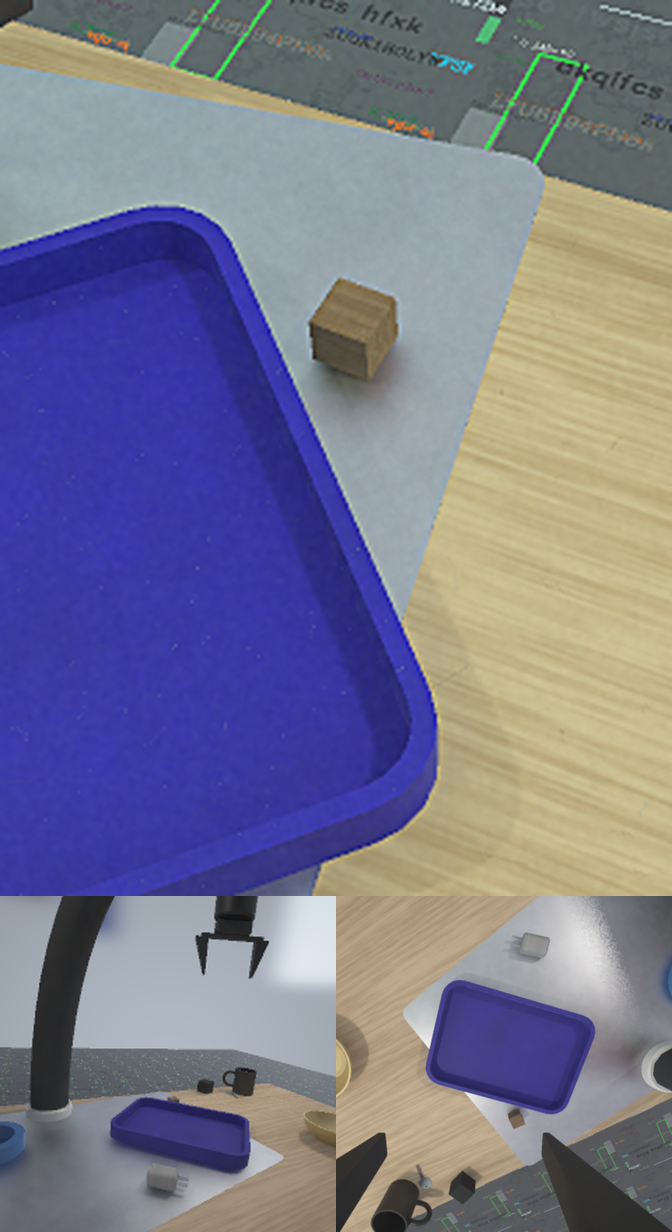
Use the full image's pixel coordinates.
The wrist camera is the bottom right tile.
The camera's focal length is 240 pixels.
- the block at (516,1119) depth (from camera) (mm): 436
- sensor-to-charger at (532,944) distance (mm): 366
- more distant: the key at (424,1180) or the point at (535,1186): point at (535,1186)
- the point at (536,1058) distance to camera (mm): 431
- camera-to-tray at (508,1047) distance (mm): 423
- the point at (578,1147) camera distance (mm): 1233
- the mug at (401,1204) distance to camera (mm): 425
